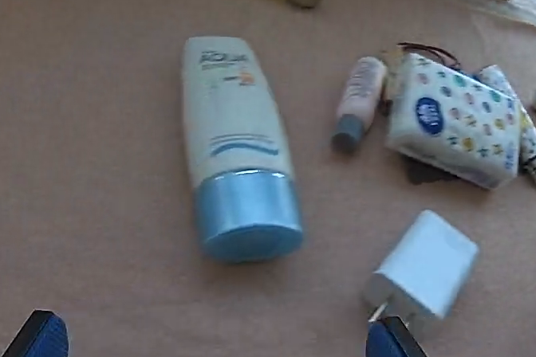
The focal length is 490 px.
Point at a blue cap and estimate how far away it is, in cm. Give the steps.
Pixel: (247, 212)
Edges: (197, 221), (298, 210)
Size in the image = √((298 − 197)² + (221 − 210)²) = 102 px
Real size ≈ 4.2 cm
Distance from the camera = focal length × real size / size in the image = 490 × 4.2 / 102 = 20.2 cm
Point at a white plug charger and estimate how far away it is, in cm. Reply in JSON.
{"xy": [415, 284], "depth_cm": 18.7}
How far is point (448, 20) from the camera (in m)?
0.370
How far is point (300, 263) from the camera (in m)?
0.215
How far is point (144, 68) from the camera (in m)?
0.286
